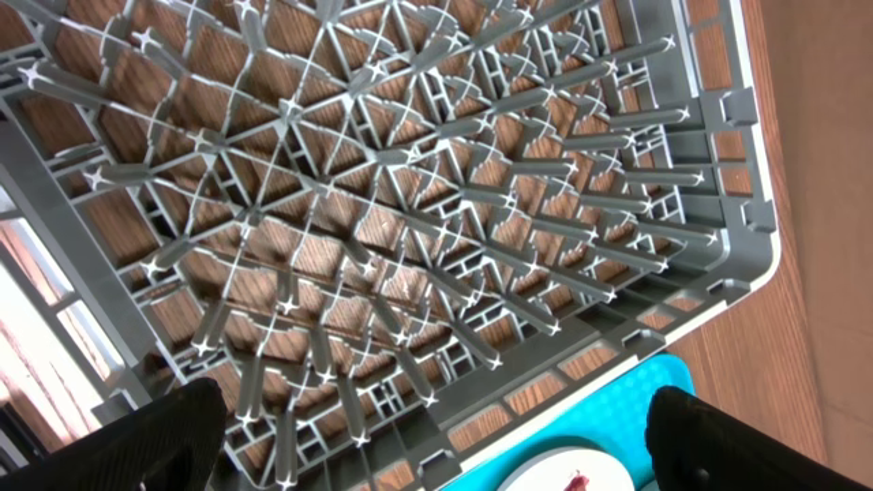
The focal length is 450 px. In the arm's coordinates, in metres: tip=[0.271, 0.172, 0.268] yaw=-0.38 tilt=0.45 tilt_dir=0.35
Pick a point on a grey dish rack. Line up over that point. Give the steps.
Grey dish rack: at (692, 199)
Where the gripper would land: (320, 236)
Error right in the picture ≈ 0.345 m
Error up in the picture ≈ 0.027 m
Picture right, in the arm's axes = (cos(yaw), sin(yaw)) = (cos(-0.38), sin(-0.38)) = (0.929, -0.371)
Picture up, in the arm's axes = (-sin(yaw), cos(yaw)) = (0.371, 0.929)
Move = error right × picture right + error up × picture up = 0.345 × (0.929, -0.371) + 0.027 × (0.371, 0.929) = (0.331, -0.103) m
New position = tip + move = (0.271, 0.172) + (0.331, -0.103) = (0.602, 0.069) m
Distance to move = √(0.331² + (-0.103)²) = 0.347 m
Lined up before the move (within 0.02 m)? 0.347 ≥ 0.02, so no
